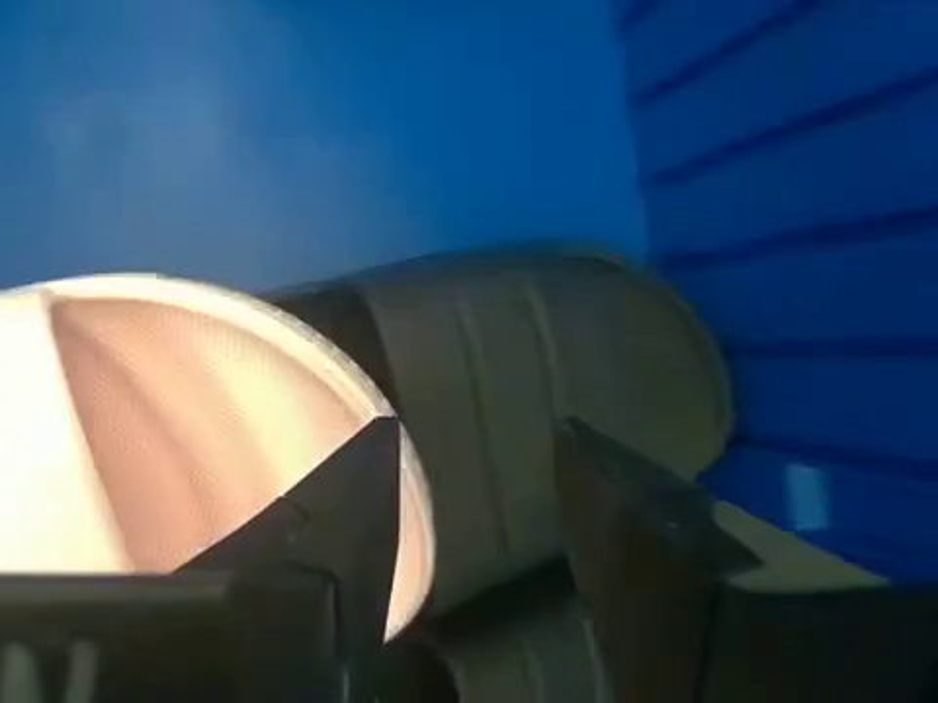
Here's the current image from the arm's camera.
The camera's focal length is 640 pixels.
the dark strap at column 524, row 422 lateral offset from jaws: 2.0 cm to the right
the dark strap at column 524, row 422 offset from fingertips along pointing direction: 4.7 cm
